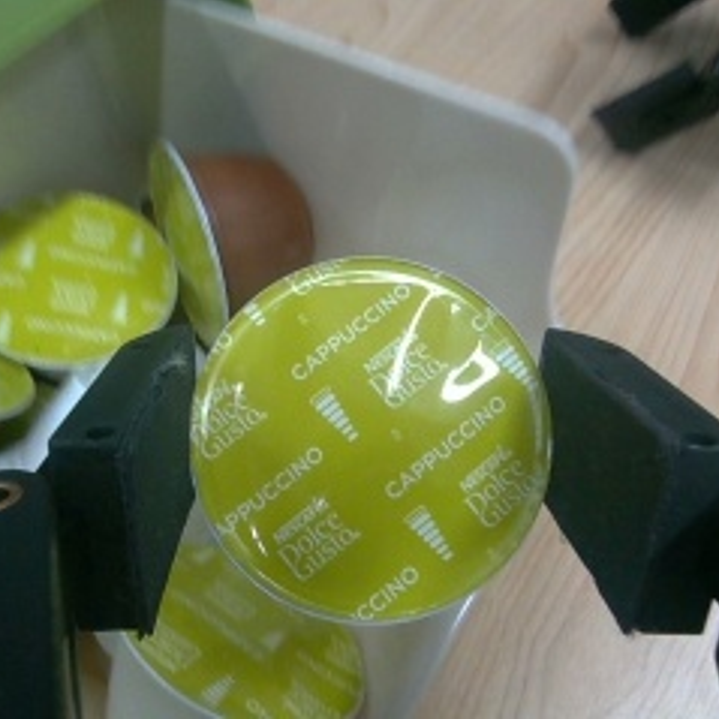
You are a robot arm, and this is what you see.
The breadth of the green lid at (371, 419) is about 2 inches.
